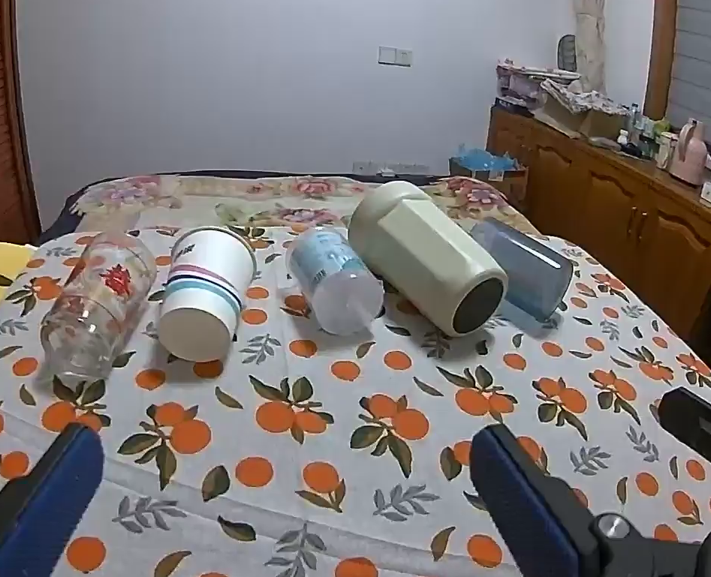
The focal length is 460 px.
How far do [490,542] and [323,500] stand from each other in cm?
9.5

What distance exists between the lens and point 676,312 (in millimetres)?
1296

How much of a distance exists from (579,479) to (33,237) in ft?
4.619

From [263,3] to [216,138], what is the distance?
706 mm

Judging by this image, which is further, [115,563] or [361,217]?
[361,217]

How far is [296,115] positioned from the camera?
2.136m

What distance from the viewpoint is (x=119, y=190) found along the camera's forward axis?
123.0 cm

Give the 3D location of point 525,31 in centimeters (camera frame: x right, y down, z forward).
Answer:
(99.1, -140.4, 215.0)

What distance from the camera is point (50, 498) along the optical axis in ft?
0.228

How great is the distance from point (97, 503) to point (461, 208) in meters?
1.381

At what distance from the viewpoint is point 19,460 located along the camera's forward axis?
0.201 m

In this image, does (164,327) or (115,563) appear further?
(164,327)

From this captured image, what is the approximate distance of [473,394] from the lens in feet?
1.040

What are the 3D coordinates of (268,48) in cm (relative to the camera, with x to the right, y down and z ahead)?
(-37.3, -112.6, 192.1)

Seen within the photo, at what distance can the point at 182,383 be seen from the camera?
0.285 meters

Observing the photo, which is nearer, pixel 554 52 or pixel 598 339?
pixel 598 339

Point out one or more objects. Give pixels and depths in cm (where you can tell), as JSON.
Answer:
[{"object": "paper cup", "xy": [206, 292], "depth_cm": 29.1}, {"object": "glass", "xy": [97, 306]}]

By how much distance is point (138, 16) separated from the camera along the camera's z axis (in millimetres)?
1663
